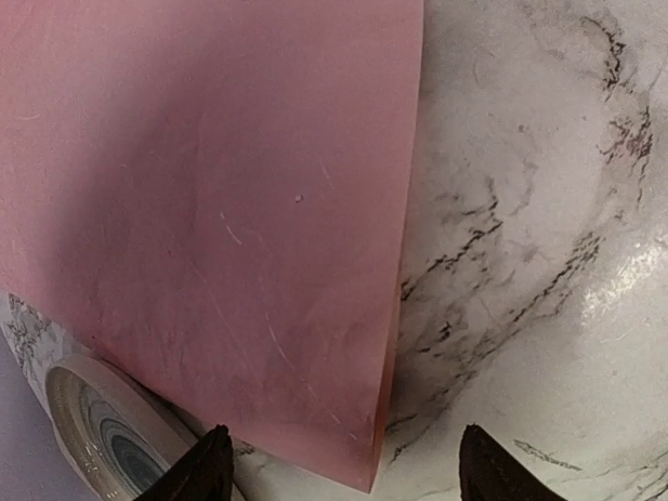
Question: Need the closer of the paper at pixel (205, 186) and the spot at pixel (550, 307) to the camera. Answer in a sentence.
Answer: The nearer to the camera, of the paper at pixel (205, 186) and the spot at pixel (550, 307), is the spot at pixel (550, 307).

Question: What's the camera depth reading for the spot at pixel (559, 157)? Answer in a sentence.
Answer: The photo places the spot at pixel (559, 157) at a depth of 7.4 centimeters.

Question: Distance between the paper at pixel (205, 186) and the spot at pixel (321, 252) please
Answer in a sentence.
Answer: A string stretched from the paper at pixel (205, 186) to the spot at pixel (321, 252) would measure 4.7 centimeters.

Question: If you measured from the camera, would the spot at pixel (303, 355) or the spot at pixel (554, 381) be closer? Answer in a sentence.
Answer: Of the spot at pixel (303, 355) and the spot at pixel (554, 381), the camera is closer to the spot at pixel (554, 381).

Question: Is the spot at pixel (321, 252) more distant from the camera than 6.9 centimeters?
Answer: yes

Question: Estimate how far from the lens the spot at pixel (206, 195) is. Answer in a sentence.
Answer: Measured from the camera, the spot at pixel (206, 195) is 11.7 centimeters away.

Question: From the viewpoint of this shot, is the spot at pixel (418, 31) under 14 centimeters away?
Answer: yes

